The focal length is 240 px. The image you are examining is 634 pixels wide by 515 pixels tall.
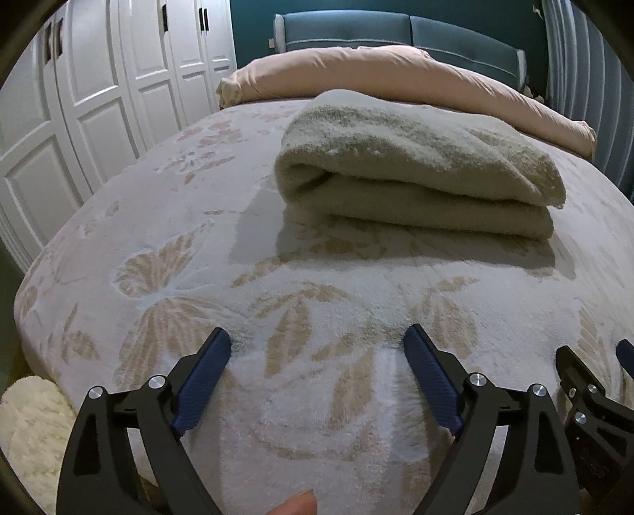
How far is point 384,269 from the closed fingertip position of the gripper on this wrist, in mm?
51

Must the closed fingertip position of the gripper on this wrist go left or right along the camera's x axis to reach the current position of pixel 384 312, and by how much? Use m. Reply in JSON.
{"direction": "right", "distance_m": 0.034}

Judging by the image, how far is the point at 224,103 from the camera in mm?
700

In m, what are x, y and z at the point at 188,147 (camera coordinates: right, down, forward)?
(-0.231, -0.213, 0.350)

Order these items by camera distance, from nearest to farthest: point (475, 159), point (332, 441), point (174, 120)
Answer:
1. point (332, 441)
2. point (475, 159)
3. point (174, 120)

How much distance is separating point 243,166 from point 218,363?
23.3cm

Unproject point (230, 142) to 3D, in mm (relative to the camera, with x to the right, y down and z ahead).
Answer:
(-144, -205, 342)

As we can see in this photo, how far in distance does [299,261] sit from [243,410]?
0.291ft

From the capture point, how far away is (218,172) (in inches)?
9.93

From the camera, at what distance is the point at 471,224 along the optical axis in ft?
0.490

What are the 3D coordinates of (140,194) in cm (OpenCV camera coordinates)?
(-22.6, -9.2, 23.9)

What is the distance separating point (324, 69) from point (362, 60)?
0.131 m

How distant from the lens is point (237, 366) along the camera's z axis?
100 mm

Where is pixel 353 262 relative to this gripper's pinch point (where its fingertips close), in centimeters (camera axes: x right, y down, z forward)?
(2.1, -3.8, 1.4)

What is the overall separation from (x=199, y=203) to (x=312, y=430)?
205 millimetres

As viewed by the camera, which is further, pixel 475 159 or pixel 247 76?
pixel 247 76

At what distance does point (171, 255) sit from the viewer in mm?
156

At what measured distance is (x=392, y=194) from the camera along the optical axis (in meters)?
0.152

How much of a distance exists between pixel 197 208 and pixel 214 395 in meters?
0.166

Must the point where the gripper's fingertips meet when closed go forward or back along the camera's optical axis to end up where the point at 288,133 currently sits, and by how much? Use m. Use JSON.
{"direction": "forward", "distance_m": 0.025}

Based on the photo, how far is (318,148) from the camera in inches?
5.38

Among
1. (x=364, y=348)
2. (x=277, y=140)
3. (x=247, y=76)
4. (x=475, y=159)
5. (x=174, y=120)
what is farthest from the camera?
(x=174, y=120)

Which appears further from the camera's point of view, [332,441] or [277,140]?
[277,140]

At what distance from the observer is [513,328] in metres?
0.102

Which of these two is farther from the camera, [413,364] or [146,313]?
[146,313]

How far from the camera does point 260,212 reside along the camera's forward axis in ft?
0.609

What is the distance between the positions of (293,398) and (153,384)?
57mm
